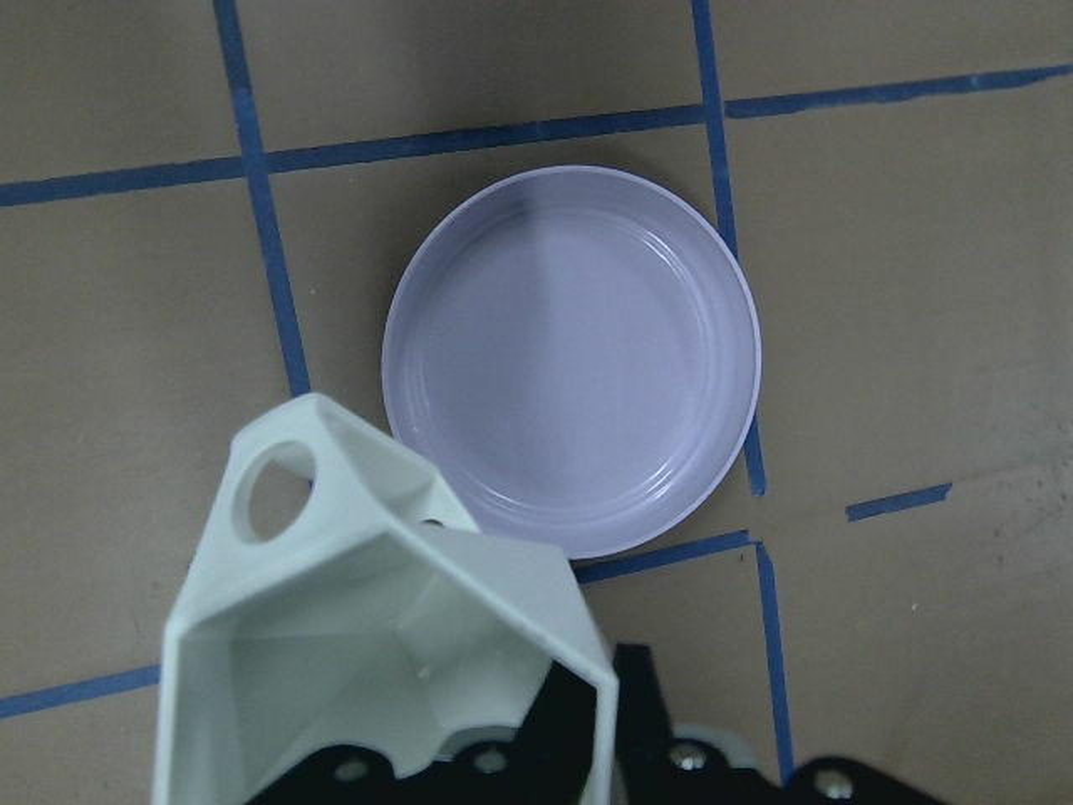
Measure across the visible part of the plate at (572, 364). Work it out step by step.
Actual size ≈ 19.8 cm
Edge pixels: (446, 217), (708, 495)
Size in the image = √((708 − 446)² + (495 − 217)²) = 382 px
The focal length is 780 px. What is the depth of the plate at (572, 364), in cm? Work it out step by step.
Distance = focal length × actual size ÷ size in the image = 780 × 19.8 ÷ 382 = 40.4 cm
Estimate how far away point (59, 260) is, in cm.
35.8
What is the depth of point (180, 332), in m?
0.373
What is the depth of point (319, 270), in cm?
38.3
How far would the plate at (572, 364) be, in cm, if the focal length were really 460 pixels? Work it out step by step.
Distance = focal length × actual size ÷ size in the image = 460 × 19.8 ÷ 382 = 23.8 cm
